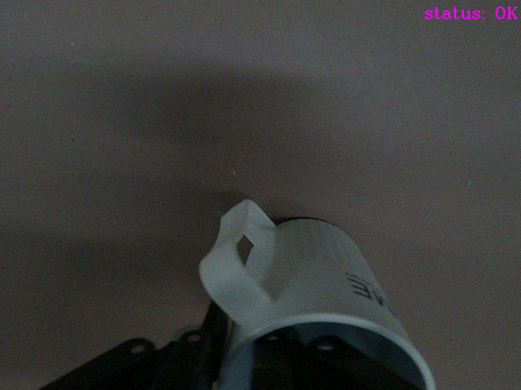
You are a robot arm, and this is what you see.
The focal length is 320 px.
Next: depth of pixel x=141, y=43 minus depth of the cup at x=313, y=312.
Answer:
Around 0.060 metres.
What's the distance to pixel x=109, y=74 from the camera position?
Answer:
Around 0.172 metres.
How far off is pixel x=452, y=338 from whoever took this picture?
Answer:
Around 0.213 metres.
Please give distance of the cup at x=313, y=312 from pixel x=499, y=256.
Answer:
Around 0.155 metres.
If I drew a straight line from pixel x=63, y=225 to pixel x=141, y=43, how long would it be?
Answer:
Around 0.126 metres.
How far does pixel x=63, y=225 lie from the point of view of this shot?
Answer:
Around 0.204 metres.
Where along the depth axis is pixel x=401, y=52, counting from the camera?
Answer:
Around 0.159 metres.
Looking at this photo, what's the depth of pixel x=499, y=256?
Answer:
Around 0.192 metres.
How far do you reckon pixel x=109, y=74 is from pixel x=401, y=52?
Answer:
Around 0.155 metres.
